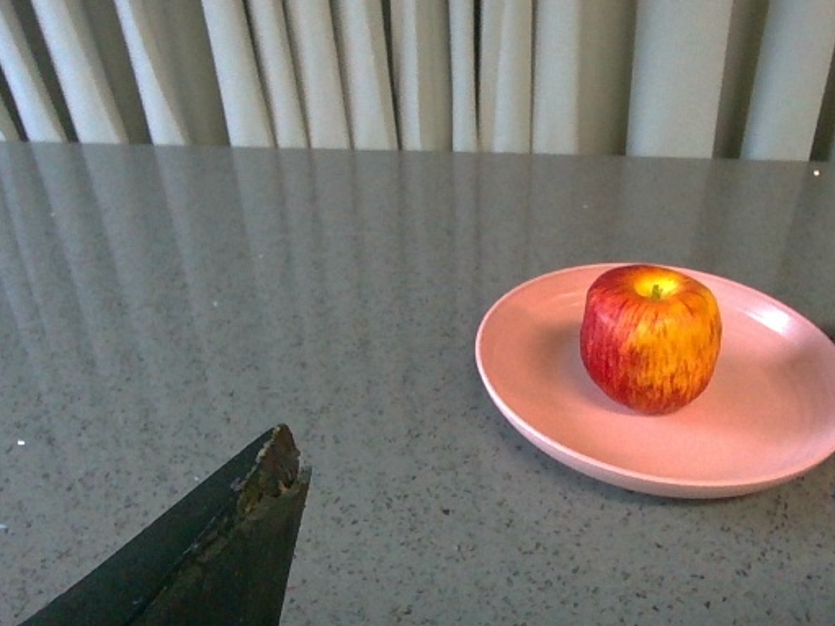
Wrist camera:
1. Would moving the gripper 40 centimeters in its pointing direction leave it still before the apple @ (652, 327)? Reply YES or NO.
NO
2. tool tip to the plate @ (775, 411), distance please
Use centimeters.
26.7 centimeters
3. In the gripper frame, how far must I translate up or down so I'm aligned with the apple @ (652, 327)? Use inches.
down 3.6 inches
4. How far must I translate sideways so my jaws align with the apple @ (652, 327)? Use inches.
right 2.4 inches
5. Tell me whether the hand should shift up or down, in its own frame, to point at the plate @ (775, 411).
down
